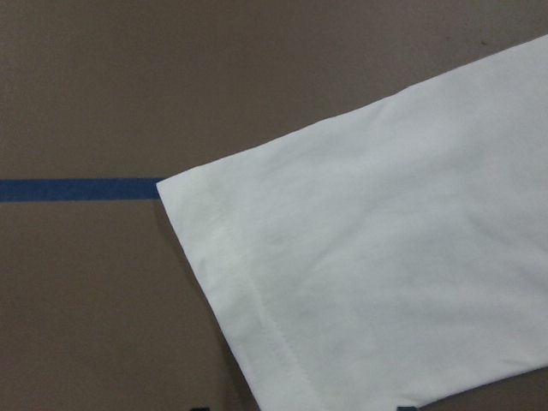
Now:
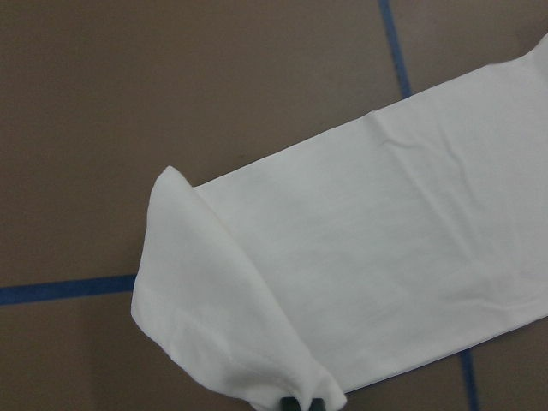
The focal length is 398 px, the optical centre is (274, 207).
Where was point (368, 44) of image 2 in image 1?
out of view
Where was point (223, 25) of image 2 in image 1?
out of view
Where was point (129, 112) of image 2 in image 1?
out of view
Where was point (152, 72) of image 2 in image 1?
out of view
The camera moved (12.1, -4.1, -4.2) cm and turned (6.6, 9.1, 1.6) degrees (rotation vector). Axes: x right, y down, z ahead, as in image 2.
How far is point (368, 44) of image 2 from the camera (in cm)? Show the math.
Match in image 1: out of view, so can't triangulate
Estimated depth ~ 35.4 cm
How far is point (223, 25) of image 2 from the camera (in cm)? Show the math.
Match in image 1: out of view, so can't triangulate
Estimated depth ~ 32.4 cm
